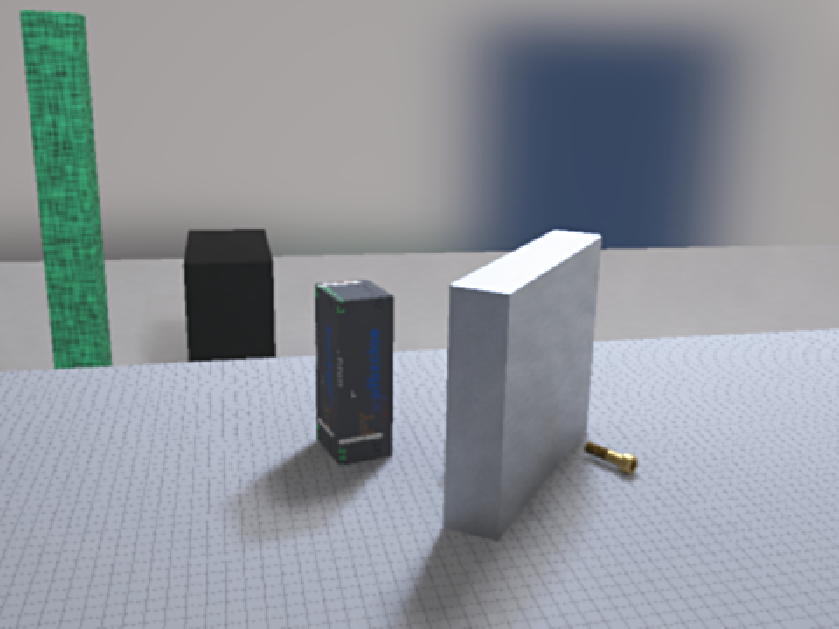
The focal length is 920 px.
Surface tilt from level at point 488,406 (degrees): 90
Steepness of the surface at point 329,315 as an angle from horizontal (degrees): 90
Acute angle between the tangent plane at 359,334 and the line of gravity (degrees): 0
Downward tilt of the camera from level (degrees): 16
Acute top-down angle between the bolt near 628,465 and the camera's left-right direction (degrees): 50
